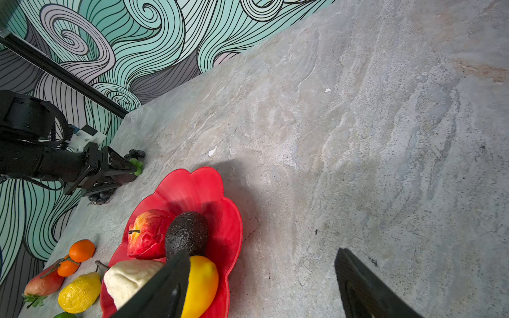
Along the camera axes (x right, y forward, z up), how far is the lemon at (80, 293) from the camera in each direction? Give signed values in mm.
[-318, 313, -224]

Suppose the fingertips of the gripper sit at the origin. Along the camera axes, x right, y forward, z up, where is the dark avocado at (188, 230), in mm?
[-96, 143, -41]

